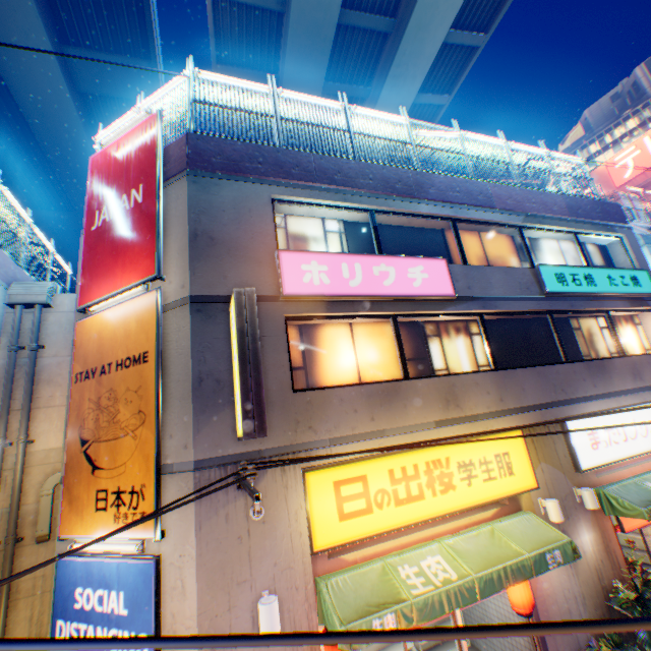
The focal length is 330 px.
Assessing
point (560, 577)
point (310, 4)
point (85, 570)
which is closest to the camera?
point (85, 570)

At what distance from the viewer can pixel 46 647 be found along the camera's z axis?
1.32 m

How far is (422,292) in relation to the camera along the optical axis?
26.5ft

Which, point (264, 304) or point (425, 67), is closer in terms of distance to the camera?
point (264, 304)

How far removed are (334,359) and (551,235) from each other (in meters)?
9.85

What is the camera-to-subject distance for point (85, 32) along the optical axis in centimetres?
1598

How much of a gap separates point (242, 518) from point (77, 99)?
23.6m

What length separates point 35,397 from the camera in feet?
32.8

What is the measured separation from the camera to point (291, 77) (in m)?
16.6

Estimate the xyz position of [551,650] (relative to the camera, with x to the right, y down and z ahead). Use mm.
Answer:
(4677, 6716, 6727)

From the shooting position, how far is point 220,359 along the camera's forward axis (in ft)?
20.0

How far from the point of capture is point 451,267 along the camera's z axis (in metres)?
8.90

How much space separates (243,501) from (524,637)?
7.17 metres

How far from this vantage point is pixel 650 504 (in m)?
7.83

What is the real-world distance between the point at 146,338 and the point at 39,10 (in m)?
17.8

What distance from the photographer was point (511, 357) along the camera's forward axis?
9.47 meters

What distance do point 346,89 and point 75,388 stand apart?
20252 mm

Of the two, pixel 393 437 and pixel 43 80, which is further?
pixel 43 80

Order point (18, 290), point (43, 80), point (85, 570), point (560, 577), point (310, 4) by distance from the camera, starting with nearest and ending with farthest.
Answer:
1. point (85, 570)
2. point (560, 577)
3. point (18, 290)
4. point (310, 4)
5. point (43, 80)

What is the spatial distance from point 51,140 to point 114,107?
4174mm

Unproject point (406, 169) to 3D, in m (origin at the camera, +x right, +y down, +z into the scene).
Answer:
(2.37, -4.57, 9.52)

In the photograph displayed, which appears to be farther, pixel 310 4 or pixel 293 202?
pixel 310 4

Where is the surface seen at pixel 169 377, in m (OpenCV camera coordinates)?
(-2.92, 0.98, 6.09)
